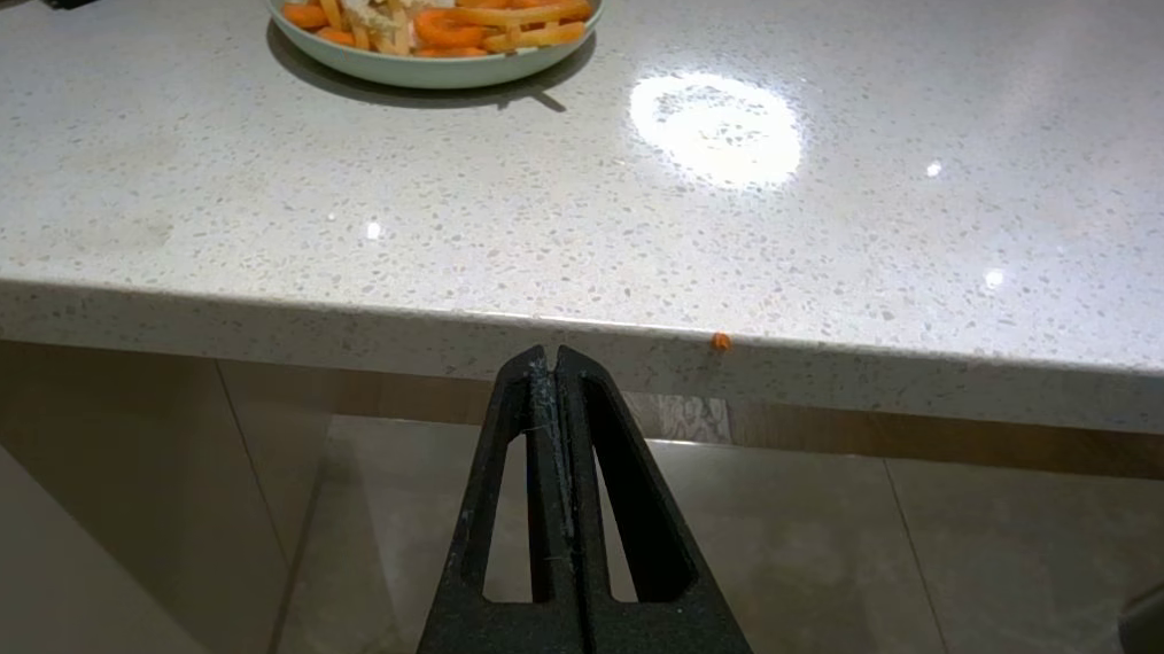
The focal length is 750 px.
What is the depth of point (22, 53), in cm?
41.8
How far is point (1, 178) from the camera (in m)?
0.339
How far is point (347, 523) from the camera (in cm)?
124.2
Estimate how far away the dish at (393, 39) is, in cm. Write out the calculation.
True span ≈ 15.8 cm
Edges: (288, 39), (586, 39)
Span in pixels = 586 − 288 = 298 px
Depth = focal length × true span / span in pixels = 750 × 15.8 / 298 = 39.8 cm
